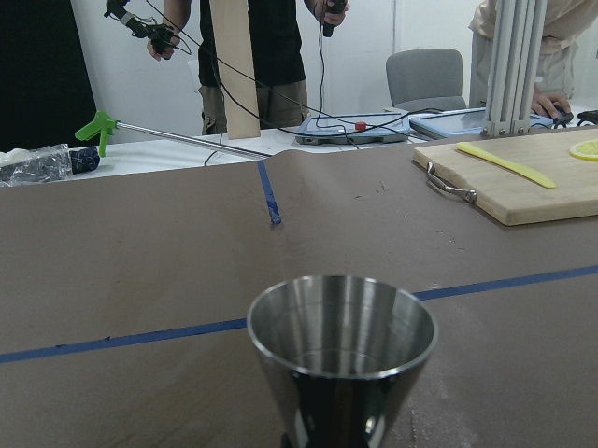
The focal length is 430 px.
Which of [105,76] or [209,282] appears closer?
[209,282]

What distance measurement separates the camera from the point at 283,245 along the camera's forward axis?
41.1cm

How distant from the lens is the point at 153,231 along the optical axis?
17.96 inches

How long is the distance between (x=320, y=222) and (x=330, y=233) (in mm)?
27

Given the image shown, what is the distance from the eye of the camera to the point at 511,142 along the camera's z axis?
0.608m

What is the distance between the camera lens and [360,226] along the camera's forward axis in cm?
43.7

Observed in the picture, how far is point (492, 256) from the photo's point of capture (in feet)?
1.205

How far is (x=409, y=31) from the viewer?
2490 mm

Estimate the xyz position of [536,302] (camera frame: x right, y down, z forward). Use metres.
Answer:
(0.167, 0.054, 0.306)

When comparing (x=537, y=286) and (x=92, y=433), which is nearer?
(x=92, y=433)

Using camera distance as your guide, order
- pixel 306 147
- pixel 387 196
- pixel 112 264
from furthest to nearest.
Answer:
pixel 306 147, pixel 387 196, pixel 112 264

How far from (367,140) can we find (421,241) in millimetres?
735

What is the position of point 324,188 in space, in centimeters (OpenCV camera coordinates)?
(3.1, -4.8, 53.9)

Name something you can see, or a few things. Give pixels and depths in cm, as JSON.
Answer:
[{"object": "small steel cup", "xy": [342, 349], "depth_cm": 21.3}]

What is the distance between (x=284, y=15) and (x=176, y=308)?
4.596ft

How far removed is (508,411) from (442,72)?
7.625 ft

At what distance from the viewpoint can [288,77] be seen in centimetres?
155.9

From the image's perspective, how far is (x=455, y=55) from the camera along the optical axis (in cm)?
226.7
